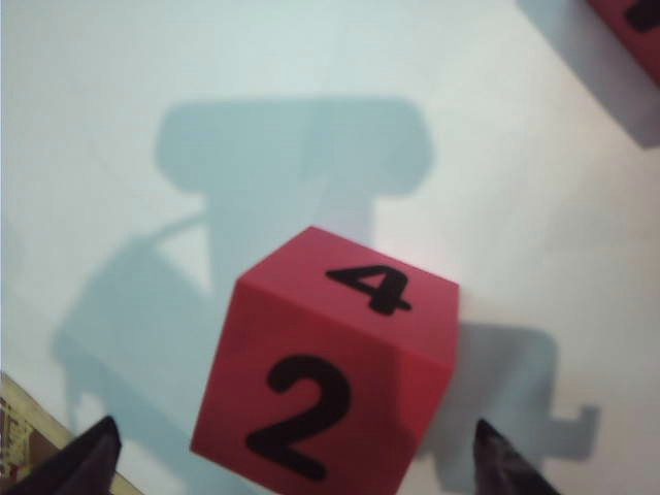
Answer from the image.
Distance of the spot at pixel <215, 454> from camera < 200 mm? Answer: yes
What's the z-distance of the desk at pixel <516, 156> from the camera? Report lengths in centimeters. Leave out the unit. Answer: 12.9
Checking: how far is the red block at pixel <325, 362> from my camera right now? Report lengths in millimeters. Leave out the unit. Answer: 102
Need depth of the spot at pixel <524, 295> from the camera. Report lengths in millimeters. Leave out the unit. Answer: 138
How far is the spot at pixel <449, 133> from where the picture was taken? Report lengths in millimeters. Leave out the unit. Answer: 132
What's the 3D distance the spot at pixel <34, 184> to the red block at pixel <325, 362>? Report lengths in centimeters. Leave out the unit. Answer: 13.9
